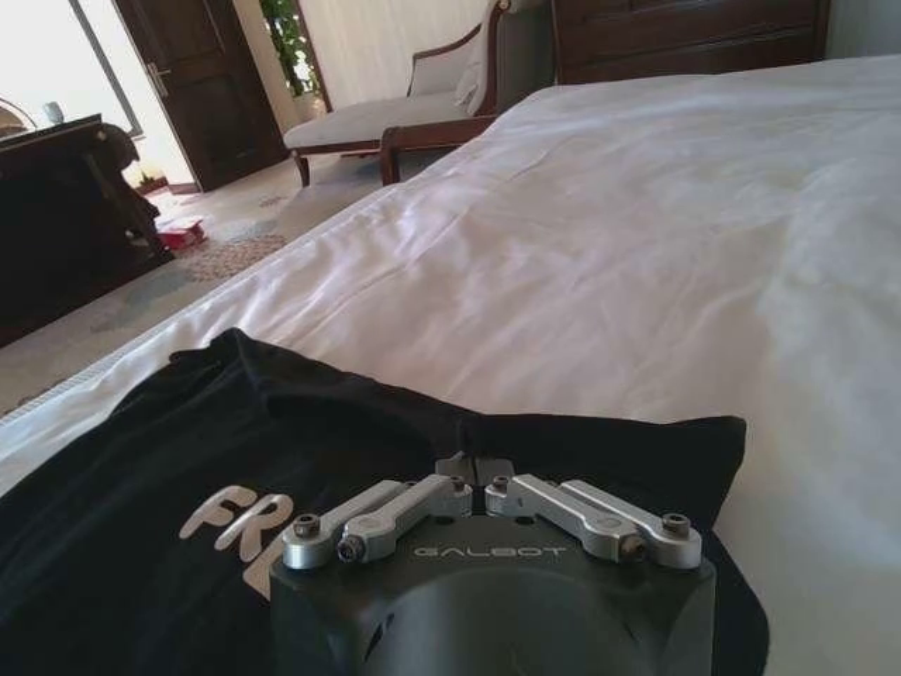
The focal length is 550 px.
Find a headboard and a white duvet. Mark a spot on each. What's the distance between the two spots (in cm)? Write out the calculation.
Headboard: at (608, 38), depth: about 258.2 cm
White duvet: at (662, 249), depth: about 54.8 cm
Offset in the image plane: about 145.6 cm
Depth offset = 258.2 - 54.8 = 203.4 cm
Total distance = sqrt(offset in the image plane^2 + depth offset^2) = sqrt(145.6^2 + 203.4^2) = 250.1 cm
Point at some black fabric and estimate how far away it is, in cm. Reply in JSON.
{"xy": [104, 592], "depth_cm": 33.5}
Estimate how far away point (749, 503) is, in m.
0.30
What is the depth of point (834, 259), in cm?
45.5
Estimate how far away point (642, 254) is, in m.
0.55
